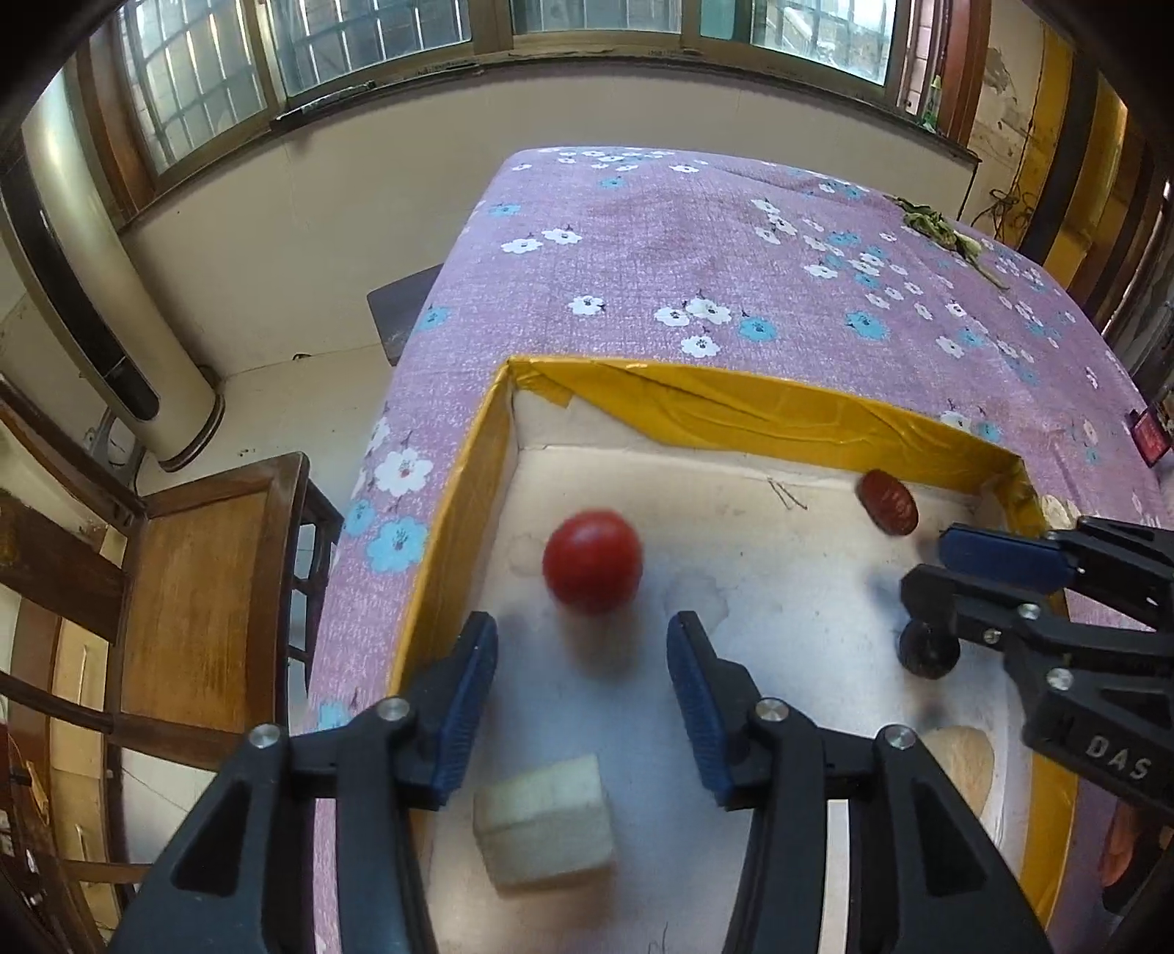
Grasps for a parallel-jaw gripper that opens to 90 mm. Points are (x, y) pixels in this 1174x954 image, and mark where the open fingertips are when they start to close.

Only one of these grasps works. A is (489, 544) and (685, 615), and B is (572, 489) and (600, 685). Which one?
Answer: B

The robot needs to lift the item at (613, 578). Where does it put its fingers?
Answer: [[510, 575], [669, 583]]

